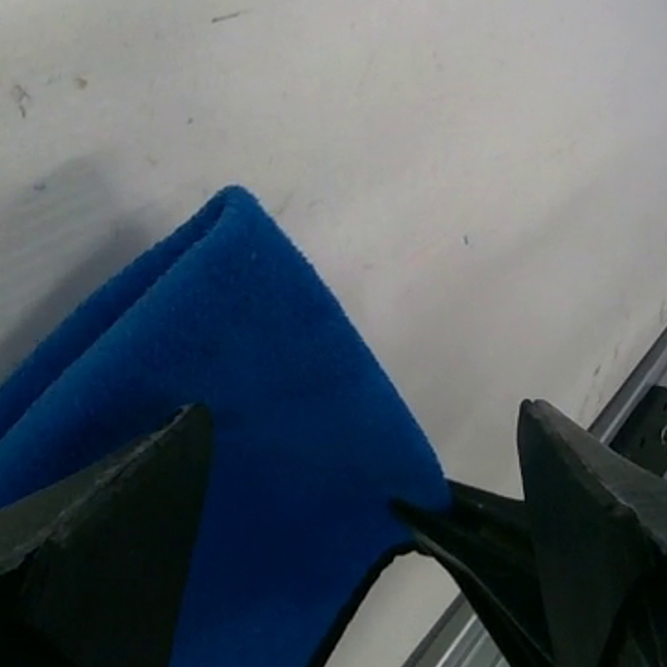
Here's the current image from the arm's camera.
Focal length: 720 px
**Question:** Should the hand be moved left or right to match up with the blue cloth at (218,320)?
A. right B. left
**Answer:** B.

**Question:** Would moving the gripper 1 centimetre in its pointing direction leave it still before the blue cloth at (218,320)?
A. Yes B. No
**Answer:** A.

